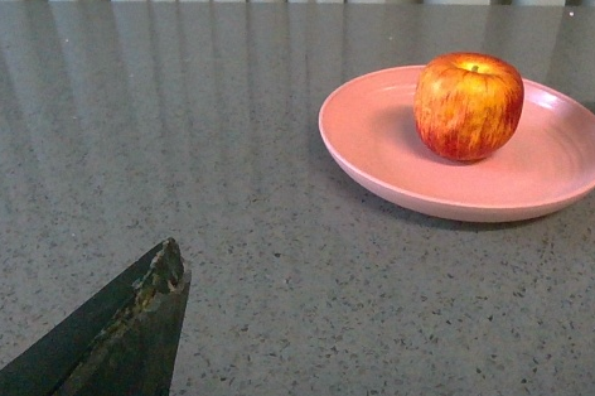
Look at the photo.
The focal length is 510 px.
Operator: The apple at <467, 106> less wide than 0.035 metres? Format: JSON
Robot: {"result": false}
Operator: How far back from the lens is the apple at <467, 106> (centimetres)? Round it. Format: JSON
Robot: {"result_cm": 30}
